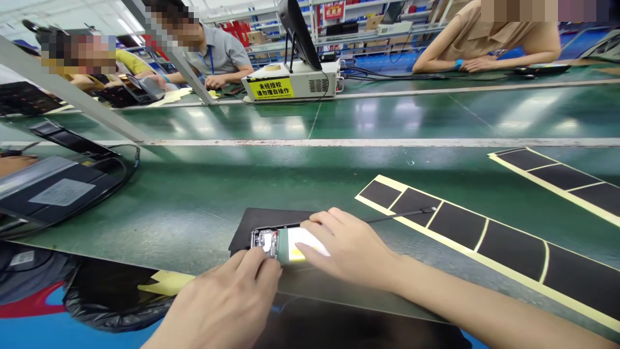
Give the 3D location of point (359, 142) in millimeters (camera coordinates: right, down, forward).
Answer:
(143, -123, 430)

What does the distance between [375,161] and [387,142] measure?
110 mm

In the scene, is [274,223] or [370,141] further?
[370,141]

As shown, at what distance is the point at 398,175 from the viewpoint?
0.335 m

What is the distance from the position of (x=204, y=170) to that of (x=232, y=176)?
109mm

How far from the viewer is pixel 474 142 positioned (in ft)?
1.296

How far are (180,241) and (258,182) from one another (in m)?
0.202

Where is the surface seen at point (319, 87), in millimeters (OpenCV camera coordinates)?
(48, -522, 677)

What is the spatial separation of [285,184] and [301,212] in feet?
0.312

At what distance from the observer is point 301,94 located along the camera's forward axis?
2.339 feet

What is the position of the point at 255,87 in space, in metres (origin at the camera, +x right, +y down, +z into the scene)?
(-0.258, -0.552, 0.720)

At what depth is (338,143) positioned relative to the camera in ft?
1.442

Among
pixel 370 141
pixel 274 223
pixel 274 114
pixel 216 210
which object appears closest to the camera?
pixel 274 223

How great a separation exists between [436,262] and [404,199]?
0.127 meters

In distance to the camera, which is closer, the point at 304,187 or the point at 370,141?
the point at 304,187

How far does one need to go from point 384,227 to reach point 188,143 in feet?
2.269

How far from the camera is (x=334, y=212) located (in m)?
0.207

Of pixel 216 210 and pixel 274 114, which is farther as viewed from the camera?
pixel 274 114

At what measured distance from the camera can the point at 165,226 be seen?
315 mm

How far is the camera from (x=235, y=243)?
0.859 ft

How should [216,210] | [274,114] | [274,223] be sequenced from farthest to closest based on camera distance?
[274,114] > [216,210] > [274,223]

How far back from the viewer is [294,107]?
2.529 feet

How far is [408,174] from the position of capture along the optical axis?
33.6 centimetres
